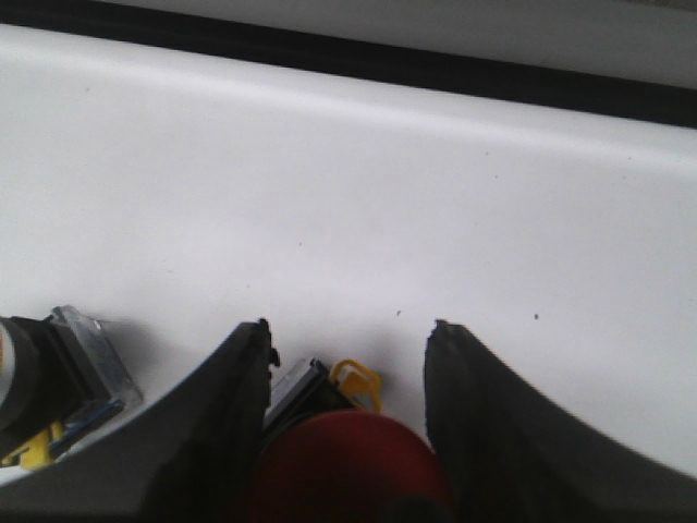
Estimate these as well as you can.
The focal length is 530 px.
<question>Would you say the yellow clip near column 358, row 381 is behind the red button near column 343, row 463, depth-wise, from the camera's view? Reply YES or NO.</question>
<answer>YES</answer>
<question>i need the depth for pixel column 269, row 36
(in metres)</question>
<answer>It's about 0.207 m away.</answer>
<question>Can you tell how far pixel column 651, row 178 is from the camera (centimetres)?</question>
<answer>Approximately 18.9 cm.</answer>
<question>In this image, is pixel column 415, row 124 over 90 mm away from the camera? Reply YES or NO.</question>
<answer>YES</answer>
